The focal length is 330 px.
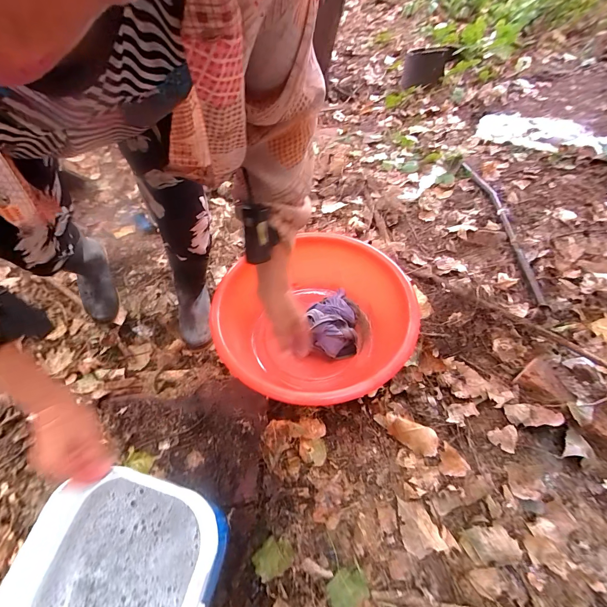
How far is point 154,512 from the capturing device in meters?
0.498

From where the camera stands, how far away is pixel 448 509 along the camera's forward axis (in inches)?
25.90

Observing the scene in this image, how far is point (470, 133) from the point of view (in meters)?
1.530

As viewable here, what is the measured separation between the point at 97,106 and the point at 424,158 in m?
1.423

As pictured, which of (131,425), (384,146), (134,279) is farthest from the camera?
(384,146)

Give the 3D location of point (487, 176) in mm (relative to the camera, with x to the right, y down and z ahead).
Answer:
(734, -513, 1370)

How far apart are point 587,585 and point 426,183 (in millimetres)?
1191

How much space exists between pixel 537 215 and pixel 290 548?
48.96 inches

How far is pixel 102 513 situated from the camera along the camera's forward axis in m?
0.487

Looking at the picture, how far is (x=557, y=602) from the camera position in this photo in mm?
598

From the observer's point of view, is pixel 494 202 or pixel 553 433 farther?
pixel 494 202

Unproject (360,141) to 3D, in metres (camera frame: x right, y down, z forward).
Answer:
(0.252, -0.744, 1.513)

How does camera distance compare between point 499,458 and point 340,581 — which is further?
point 499,458

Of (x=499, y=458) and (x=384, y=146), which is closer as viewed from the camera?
(x=499, y=458)

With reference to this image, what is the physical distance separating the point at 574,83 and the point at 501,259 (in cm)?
139.7

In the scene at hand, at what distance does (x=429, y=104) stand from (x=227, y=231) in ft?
4.209

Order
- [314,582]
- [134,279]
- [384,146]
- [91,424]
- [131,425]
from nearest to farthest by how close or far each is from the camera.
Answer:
[91,424] → [314,582] → [131,425] → [134,279] → [384,146]

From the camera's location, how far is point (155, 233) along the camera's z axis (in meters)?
1.172

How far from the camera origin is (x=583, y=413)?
74.7 centimetres

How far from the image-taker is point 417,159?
1.415 m

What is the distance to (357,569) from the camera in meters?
0.613

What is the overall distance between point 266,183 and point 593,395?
900mm

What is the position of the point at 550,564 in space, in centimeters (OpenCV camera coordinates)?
(44.4, 47.3, 62.6)
